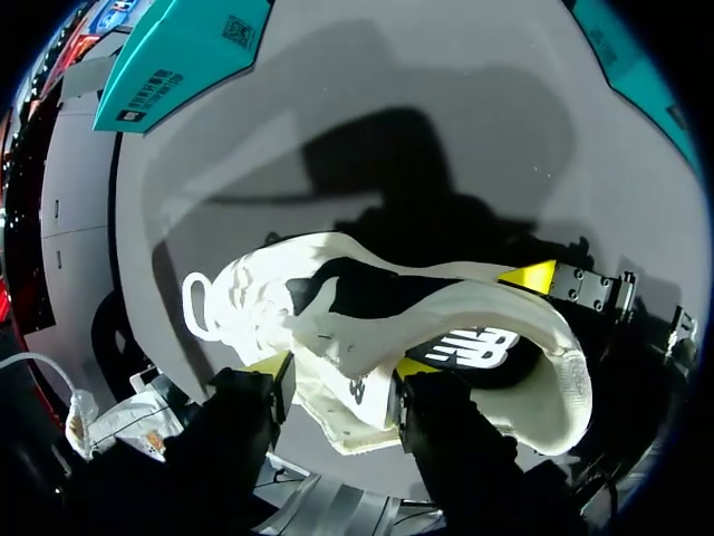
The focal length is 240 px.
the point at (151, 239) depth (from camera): 13.0 in
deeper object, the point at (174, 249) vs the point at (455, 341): the point at (174, 249)
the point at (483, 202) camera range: 5.8 in
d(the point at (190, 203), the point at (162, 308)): 9.9 in
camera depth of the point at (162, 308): 14.1 in
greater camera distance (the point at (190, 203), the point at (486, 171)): the point at (190, 203)
